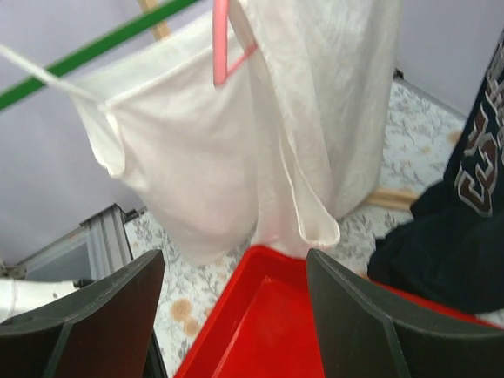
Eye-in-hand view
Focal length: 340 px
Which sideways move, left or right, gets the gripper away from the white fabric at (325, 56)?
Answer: left
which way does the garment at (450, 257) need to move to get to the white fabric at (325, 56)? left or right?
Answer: left
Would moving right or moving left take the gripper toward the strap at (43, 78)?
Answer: left
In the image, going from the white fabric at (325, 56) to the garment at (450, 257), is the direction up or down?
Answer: down
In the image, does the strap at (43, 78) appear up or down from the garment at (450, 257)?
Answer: up
